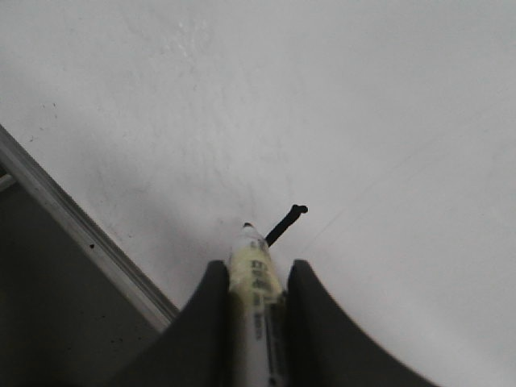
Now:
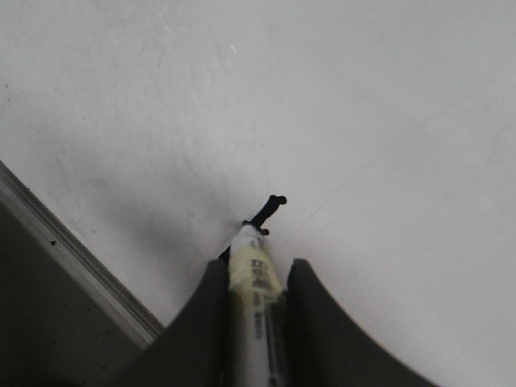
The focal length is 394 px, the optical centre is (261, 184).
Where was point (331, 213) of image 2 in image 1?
[347, 221]
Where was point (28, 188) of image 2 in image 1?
[70, 196]
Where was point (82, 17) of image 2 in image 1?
[126, 45]
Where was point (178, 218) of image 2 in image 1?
[208, 224]
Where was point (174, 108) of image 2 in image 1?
[207, 126]
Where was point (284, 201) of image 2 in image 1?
[305, 211]
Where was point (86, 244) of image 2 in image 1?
[122, 248]
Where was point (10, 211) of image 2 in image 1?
[53, 217]
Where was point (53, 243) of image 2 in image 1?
[92, 246]
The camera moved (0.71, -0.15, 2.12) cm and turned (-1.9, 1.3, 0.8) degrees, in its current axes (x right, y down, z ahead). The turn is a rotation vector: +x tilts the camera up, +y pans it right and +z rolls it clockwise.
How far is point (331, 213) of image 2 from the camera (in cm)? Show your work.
In image 1: (347, 221)
Lens distortion: small
With the camera's turn undone = (347, 221) rotated by (1.9, -1.3, -0.8) degrees = (338, 207)
Parallax in x = 338 - 331 = 7 px, too small to triangulate
Depth by eye: about 16.7 cm
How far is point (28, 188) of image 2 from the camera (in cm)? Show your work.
In image 1: (70, 196)
Lens distortion: small
With the camera's turn undone = (70, 196) rotated by (1.9, -1.3, -0.8) degrees = (59, 186)
Parallax in x = 59 - 28 = 31 px
Pixels from centre = 59 - 261 = -202 px
Depth = (focal length * move right - pixels from centre * move ahead) / parallax = (394 * 0.71 - (-202) * 2.12) / 31 = (279.74 - (-428.24)) / 31 = 707.98 / 31 = 22.8 cm
